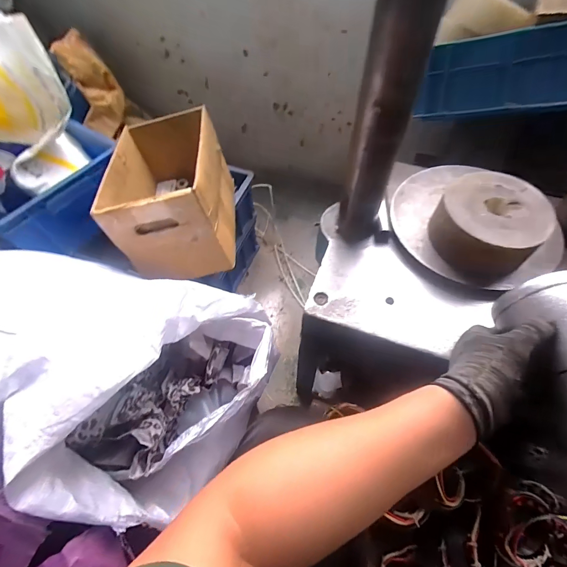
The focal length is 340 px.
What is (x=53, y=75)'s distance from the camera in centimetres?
64.7

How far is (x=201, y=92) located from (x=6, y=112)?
58.7cm

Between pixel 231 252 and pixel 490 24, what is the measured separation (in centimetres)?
63.8

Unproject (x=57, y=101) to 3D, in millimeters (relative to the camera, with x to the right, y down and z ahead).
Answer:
(-452, -364, 671)

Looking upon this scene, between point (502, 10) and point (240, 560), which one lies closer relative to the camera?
point (240, 560)

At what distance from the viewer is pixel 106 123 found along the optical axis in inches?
38.17

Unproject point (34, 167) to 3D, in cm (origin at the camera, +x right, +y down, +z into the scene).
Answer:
(-51.5, -24.0, 69.4)

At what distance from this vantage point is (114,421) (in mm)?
508

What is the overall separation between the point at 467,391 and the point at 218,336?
43.4 cm

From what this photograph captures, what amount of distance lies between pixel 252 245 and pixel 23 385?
72.5 centimetres

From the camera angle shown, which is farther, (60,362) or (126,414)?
(126,414)

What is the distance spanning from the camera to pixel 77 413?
0.377 metres

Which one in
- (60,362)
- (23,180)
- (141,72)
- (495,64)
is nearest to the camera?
(60,362)

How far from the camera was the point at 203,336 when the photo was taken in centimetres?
60.9

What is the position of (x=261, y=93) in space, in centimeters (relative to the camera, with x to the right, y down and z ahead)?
(-7.0, -60.0, 106.1)

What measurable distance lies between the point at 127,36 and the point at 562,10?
1.125 meters

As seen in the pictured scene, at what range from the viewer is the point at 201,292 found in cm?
57.1

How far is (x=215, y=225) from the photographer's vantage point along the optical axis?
0.611 metres

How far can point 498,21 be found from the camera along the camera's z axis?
1.987 ft

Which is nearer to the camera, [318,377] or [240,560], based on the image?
[240,560]

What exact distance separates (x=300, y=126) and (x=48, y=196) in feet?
2.507

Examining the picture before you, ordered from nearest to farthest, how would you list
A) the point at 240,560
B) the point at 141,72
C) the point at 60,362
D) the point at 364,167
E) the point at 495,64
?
the point at 240,560 < the point at 60,362 < the point at 364,167 < the point at 495,64 < the point at 141,72

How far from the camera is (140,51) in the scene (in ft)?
3.556
